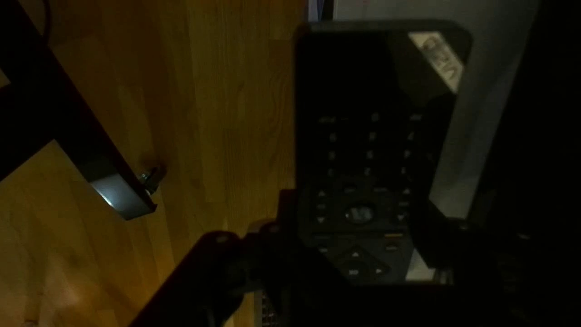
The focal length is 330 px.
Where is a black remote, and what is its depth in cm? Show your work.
Position in the image: (376, 99)
Endpoints: (296, 153), (439, 153)
Span in the image = 439 - 296 = 143 px
True span ≈ 5.8 cm
Depth = focal length * true span / span in the image = 330 * 5.8 / 143 = 13.4 cm
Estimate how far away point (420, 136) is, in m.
0.131
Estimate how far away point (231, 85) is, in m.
0.751
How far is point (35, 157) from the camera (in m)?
0.814
